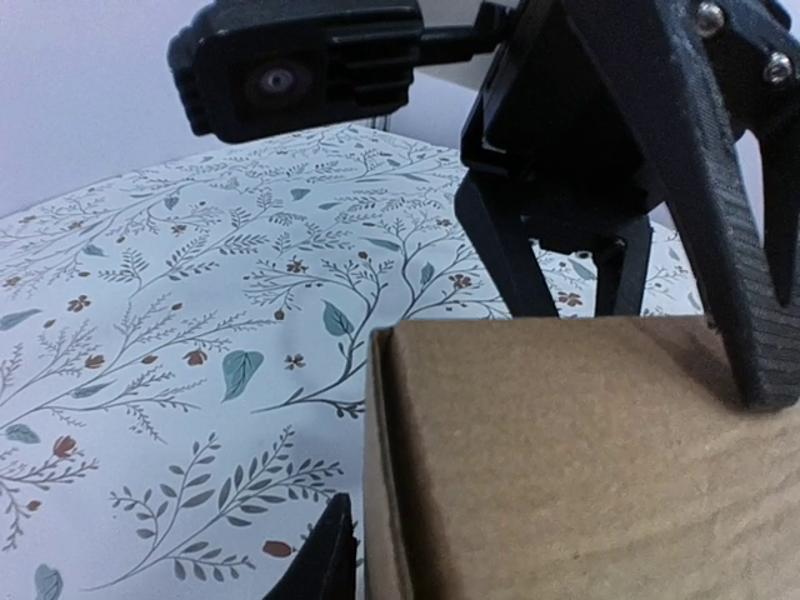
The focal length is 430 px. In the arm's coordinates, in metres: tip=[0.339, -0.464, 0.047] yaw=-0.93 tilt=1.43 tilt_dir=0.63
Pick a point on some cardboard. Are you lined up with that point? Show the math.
Cardboard: at (570, 456)
Where the gripper would land if lowered straight down: (398, 513)
Error right in the image ≈ 0.015 m
Error up in the image ≈ -0.021 m (measured in the arm's xy plane; from this camera angle, the point appears above the landing spot)
Image right, in the arm's axes = (cos(yaw), sin(yaw)) = (cos(-0.93), sin(-0.93)) = (0.598, -0.802)
Image up, in the arm's axes = (-sin(yaw), cos(yaw)) = (0.802, 0.598)
Move = error right × image right + error up × image up = 0.015 × (0.598, -0.802) + (-0.021) × (0.802, 0.598) = (-0.008, -0.025) m
New position = tip + move = (0.339, -0.464) + (-0.008, -0.025) = (0.331, -0.489) m
Distance to move = √((-0.008)² + (-0.025)²) = 0.026 m
Lined up (within 0.02 m)? 0.026 ≥ 0.02, so no
